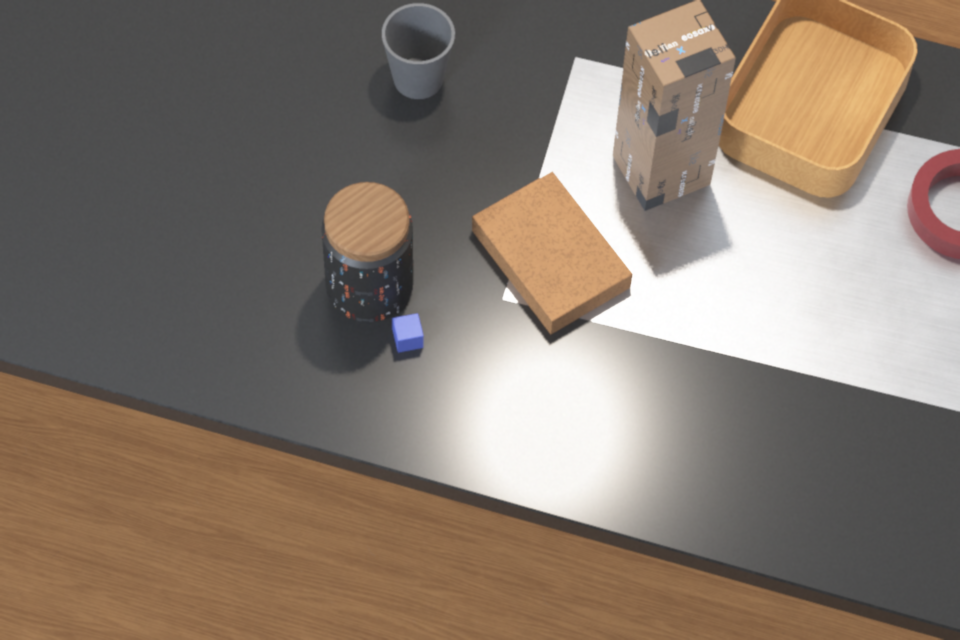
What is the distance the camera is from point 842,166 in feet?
7.739

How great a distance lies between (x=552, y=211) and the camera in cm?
235.7

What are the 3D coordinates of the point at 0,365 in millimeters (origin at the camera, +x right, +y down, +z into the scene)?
(-438, 42, 2318)

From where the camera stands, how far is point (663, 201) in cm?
239.0

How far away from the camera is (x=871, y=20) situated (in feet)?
8.027

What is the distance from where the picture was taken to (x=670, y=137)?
228.6cm

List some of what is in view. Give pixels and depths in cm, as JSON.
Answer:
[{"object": "jar", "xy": [368, 252], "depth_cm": 221.9}, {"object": "cup", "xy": [418, 48], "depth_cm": 245.1}]

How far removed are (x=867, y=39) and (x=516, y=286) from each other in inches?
17.34

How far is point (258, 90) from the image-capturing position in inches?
96.28

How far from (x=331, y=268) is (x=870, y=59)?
0.590 meters

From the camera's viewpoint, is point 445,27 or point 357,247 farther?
point 445,27

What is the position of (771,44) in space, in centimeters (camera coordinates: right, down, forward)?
(28.5, -26.9, 247.8)

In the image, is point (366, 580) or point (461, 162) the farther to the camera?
point (366, 580)

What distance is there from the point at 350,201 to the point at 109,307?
261 millimetres

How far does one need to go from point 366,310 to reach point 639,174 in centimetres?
28.7

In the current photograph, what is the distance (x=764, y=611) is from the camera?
3.045 metres

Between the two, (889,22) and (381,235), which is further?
(889,22)

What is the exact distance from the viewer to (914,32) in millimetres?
3438
